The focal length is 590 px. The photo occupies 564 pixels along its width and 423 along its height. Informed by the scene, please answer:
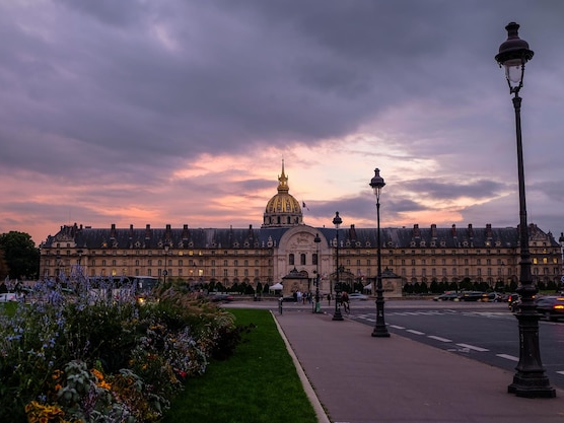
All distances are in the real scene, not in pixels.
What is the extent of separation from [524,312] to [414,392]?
2.55 metres

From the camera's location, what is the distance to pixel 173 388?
940 cm

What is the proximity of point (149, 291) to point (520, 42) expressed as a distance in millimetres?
10294

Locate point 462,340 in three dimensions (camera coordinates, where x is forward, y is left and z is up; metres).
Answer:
(21.99, -6.73, -4.82)

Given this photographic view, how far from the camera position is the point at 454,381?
1218 cm

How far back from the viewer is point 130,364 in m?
8.36

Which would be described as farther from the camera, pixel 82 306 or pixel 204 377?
pixel 204 377

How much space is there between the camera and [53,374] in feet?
18.1

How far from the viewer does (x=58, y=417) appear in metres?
4.87

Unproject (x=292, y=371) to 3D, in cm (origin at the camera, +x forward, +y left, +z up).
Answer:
(1286, -23, -352)

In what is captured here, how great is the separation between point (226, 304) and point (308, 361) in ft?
172

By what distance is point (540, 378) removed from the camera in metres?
10.6

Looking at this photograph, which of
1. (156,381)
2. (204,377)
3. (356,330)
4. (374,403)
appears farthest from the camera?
(356,330)

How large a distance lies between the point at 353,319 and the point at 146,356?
101ft

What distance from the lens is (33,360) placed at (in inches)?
214

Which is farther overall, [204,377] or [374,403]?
[204,377]

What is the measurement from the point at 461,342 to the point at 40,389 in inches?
728

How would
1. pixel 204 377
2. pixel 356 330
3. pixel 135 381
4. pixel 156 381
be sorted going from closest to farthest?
pixel 135 381 → pixel 156 381 → pixel 204 377 → pixel 356 330

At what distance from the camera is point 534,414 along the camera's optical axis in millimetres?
9228

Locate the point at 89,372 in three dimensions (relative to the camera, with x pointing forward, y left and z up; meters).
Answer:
(5.84, 1.93, -1.62)

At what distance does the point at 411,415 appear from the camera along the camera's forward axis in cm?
902

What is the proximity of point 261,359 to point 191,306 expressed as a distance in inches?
98.3
